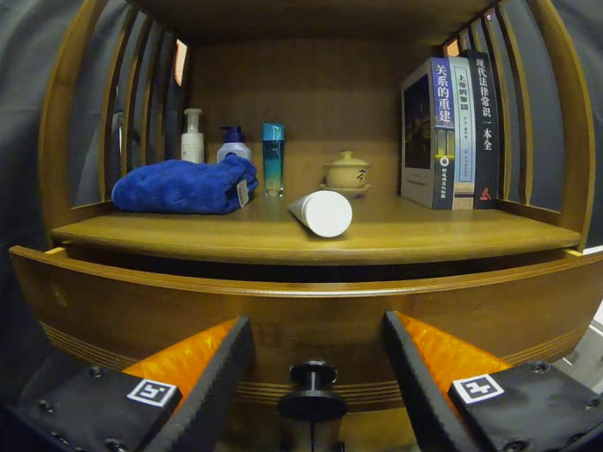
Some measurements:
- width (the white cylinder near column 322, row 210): 0.05 meters
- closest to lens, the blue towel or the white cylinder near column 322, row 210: the white cylinder
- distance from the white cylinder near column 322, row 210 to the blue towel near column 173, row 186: 0.23 meters
